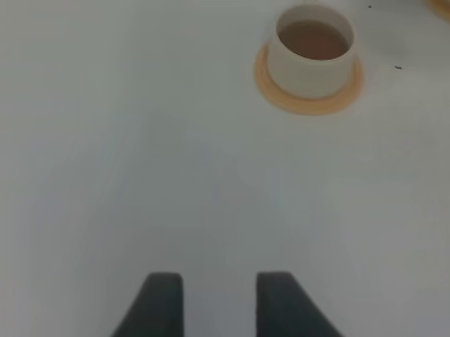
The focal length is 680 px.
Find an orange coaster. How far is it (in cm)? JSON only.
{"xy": [311, 107], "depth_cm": 39.1}
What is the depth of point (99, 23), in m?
0.431
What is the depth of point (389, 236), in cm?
34.7
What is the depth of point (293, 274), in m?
0.334
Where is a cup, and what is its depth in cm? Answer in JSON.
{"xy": [302, 77], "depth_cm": 37.7}
